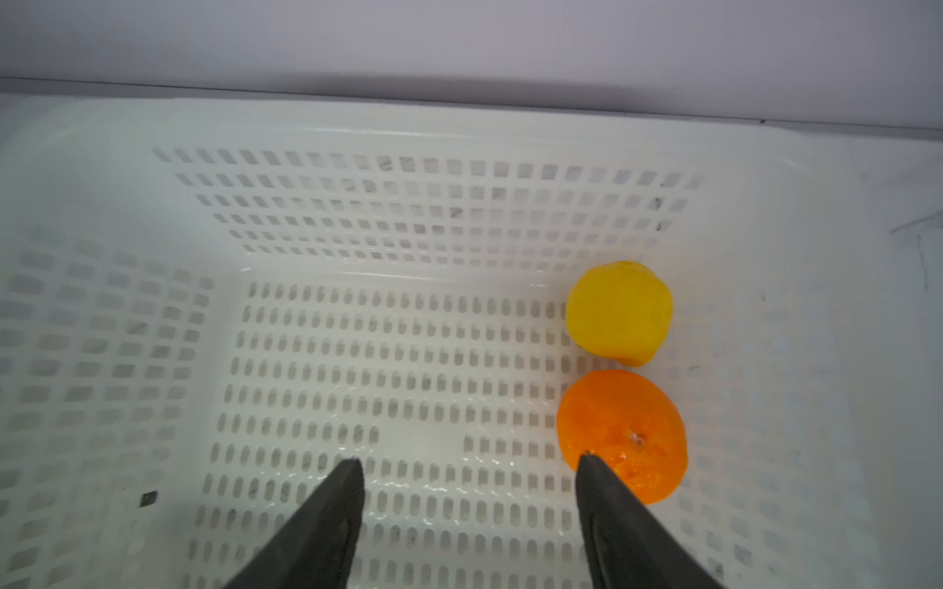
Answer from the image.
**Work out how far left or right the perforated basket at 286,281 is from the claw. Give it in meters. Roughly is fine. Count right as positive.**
-0.12

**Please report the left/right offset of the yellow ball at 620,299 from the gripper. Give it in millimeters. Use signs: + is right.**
83

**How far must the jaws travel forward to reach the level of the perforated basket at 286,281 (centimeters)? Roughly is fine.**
14

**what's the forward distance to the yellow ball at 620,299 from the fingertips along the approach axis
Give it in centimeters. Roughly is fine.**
9

